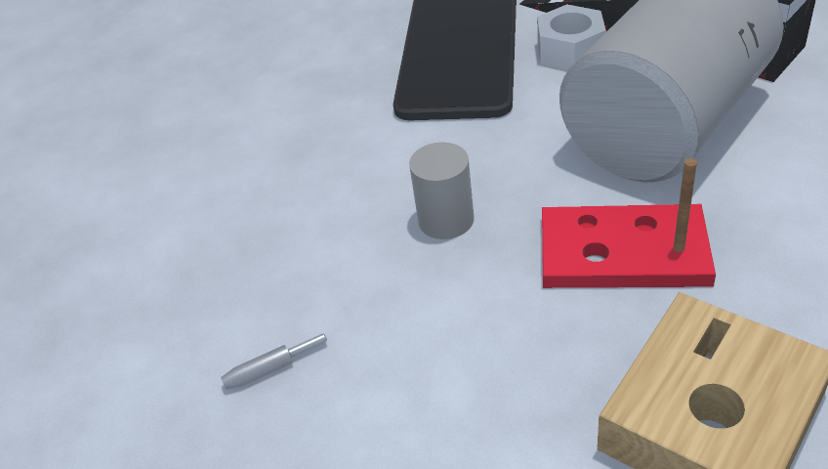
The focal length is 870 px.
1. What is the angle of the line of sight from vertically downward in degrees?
46
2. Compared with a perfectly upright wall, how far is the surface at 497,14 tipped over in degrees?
90
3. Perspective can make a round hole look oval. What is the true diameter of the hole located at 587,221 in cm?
1
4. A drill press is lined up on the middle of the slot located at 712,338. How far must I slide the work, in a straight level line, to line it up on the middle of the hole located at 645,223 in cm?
8
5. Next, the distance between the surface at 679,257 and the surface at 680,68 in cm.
9
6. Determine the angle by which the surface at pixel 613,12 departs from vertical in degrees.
0
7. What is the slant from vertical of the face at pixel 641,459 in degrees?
0
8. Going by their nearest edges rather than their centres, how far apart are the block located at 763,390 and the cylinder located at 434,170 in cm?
11
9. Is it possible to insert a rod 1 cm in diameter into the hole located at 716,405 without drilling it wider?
yes
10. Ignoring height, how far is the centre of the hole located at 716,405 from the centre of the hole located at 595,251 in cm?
10
